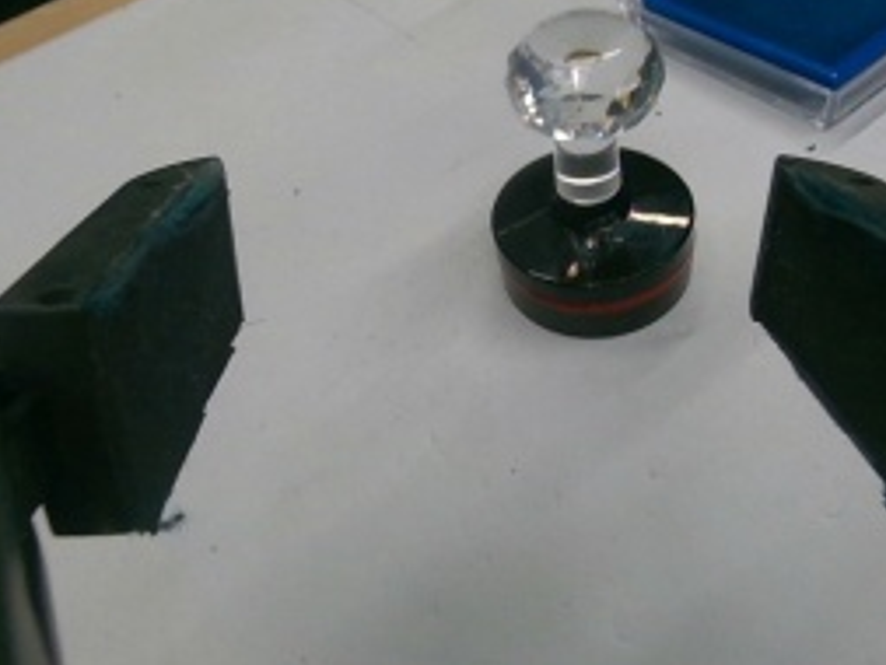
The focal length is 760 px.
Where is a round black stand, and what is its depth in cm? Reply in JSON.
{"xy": [597, 260], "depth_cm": 18.7}
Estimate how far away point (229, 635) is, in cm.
16.3
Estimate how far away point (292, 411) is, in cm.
20.0
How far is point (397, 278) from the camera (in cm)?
22.5
